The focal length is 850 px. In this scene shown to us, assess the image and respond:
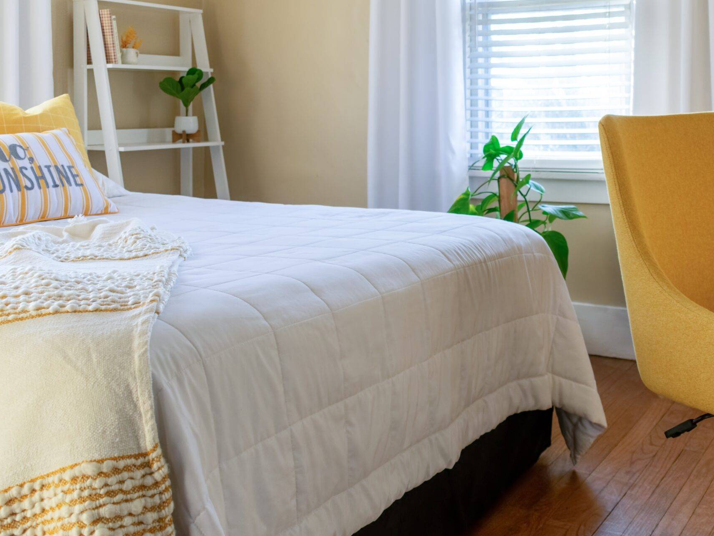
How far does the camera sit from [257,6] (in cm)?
410

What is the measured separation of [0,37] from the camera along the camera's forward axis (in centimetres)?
325

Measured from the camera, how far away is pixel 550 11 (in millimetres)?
3365

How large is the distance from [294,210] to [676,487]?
1313mm

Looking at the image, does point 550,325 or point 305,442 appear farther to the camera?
point 550,325

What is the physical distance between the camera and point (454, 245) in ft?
6.41

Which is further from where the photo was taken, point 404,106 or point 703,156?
point 404,106

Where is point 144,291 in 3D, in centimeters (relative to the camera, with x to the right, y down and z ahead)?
(-32, 4, 131)

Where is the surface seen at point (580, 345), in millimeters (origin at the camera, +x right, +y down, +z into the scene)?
(587, 202, 2203)

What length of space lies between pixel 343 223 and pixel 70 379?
123 cm

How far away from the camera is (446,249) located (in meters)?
1.92

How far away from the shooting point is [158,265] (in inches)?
61.0

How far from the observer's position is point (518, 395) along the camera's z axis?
6.90 feet

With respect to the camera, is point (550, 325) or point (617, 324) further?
point (617, 324)

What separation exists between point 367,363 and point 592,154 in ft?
6.88

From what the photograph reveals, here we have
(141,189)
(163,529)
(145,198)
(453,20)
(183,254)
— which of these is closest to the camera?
(163,529)

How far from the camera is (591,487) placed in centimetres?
216

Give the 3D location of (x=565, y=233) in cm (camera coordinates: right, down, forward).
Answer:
(85, -14, 344)

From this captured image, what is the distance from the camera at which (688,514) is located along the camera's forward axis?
6.50 feet

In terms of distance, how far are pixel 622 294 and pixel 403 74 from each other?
1.27 metres

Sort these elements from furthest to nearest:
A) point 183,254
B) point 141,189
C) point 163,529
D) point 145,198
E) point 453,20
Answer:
1. point 141,189
2. point 453,20
3. point 145,198
4. point 183,254
5. point 163,529

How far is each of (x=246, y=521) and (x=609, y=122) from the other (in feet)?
3.48

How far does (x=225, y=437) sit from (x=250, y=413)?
2.4 inches
